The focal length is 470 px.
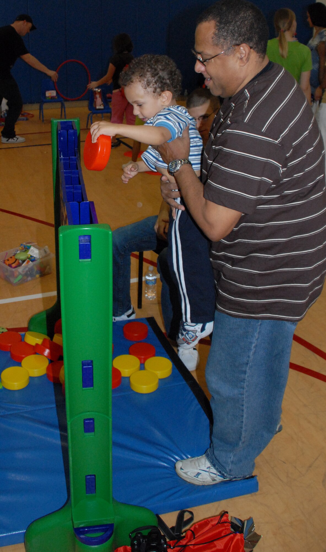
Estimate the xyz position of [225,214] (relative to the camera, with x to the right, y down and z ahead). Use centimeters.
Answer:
(17, -16, 128)

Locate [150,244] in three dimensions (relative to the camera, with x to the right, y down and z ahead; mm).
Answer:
(-71, -176, 2641)

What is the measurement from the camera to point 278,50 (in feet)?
14.2

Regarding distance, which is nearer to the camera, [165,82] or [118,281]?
[165,82]

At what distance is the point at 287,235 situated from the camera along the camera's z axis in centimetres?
136

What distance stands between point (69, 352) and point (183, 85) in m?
8.83

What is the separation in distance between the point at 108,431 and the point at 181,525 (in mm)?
556

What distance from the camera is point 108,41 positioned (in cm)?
855

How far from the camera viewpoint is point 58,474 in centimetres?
180

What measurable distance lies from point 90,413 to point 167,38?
9.03m

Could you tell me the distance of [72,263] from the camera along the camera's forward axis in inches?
44.7

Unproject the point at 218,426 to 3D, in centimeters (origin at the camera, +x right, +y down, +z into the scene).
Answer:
(20, 53, 168)

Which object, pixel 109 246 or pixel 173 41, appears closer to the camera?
pixel 109 246

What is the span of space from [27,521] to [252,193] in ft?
4.34

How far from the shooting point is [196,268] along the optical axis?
2.02 m

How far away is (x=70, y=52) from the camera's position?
8430mm

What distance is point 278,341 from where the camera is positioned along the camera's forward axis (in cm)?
151

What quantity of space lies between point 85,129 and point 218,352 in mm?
6107

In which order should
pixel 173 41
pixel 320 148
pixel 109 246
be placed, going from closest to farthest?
pixel 109 246 → pixel 320 148 → pixel 173 41

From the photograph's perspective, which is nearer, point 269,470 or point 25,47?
point 269,470

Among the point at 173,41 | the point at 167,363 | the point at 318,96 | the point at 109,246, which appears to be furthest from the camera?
the point at 173,41

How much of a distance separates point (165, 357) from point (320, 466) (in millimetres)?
882

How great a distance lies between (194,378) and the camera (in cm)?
232
